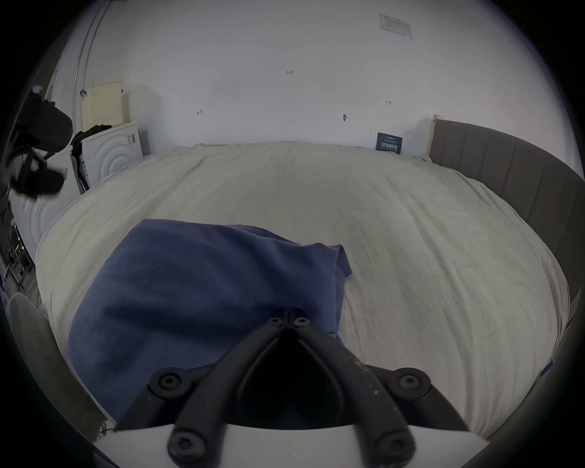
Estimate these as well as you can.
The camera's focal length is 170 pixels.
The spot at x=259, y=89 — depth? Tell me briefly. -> I'd estimate 81.6 centimeters.
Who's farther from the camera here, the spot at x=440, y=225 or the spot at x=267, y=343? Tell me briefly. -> That's the spot at x=440, y=225.
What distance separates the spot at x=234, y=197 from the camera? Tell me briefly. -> Looks like 26.6 centimeters.
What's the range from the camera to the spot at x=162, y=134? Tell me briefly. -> It's about 101.2 centimeters away.
